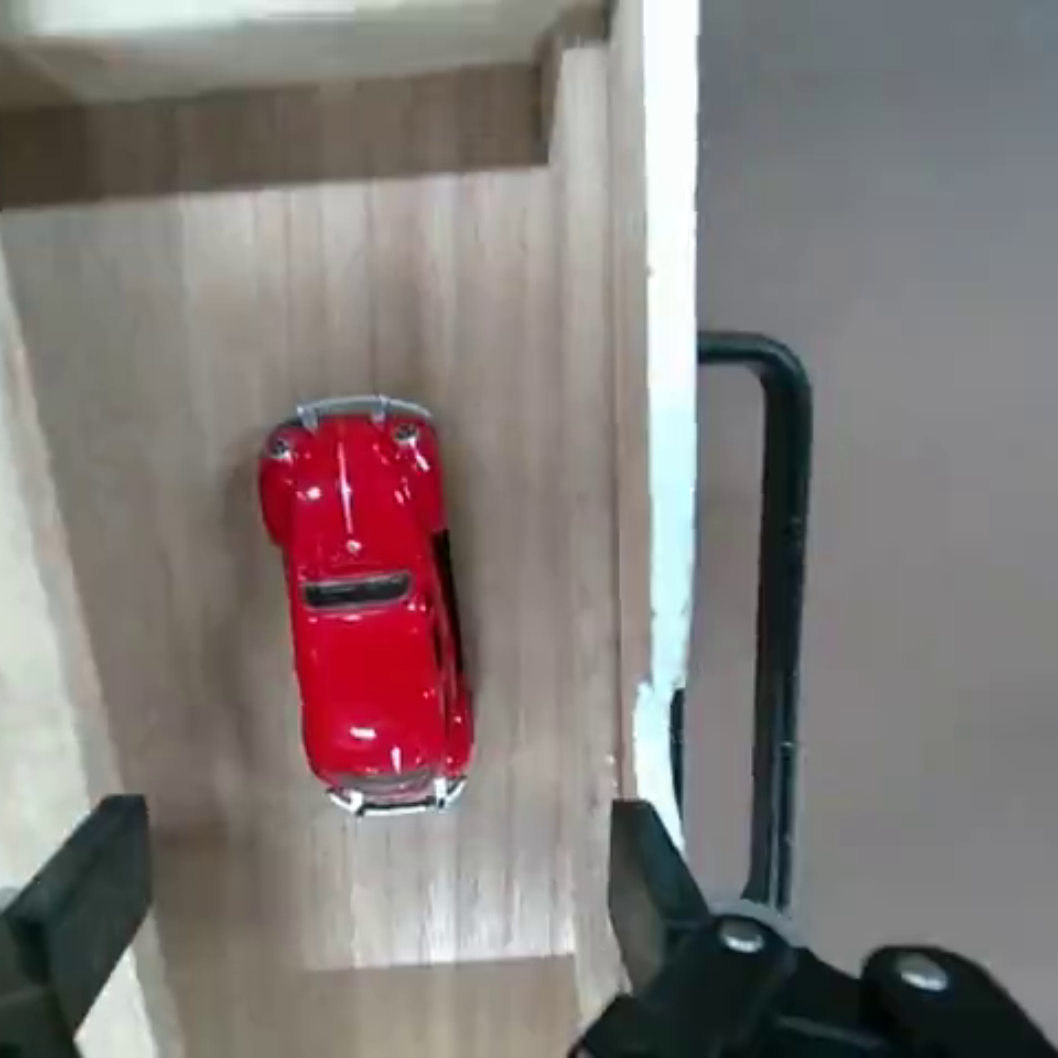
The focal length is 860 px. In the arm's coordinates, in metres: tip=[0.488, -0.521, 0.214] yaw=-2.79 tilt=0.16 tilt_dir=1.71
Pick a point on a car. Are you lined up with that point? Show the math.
Car: pixel (364, 635)
Where the gripper would land: (406, 684)
Offset right in the picture ≈ -0.010 m
Offset up in the picture ≈ 0.013 m
Picture right, in the arm's axes = (cos(yaw), sin(yaw)) = (cos(-2.79), sin(-2.79)) = (-0.939, -0.344)
Picture up, in the arm's axes = (-sin(yaw), cos(yaw)) = (0.344, -0.939)
Move = offset right · picture right + offset up · picture up = -0.010 · (-0.939, -0.344) + 0.013 · (0.344, -0.939) = (0.014, -0.009) m
New position = tip + move = (0.488, -0.521) + (0.014, -0.009) = (0.502, -0.530) m
Length of the move = √(0.014² + (-0.009)²) = 0.017 m
Lined up (within 0.02 m)? 0.017 < 0.02, so yes
